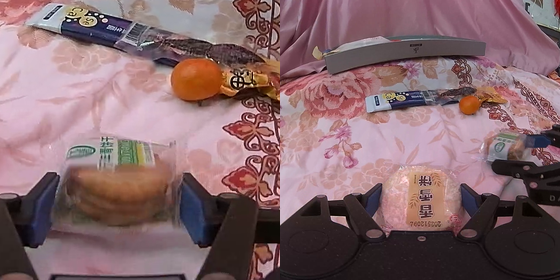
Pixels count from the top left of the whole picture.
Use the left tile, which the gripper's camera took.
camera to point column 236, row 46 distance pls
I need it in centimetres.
26.0 centimetres
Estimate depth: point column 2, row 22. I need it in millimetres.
313 millimetres
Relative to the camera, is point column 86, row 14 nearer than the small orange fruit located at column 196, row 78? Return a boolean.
False
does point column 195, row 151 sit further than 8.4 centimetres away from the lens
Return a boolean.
True
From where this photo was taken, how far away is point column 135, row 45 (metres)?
0.271 metres
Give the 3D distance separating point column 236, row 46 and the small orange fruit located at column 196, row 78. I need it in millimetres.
57 millimetres
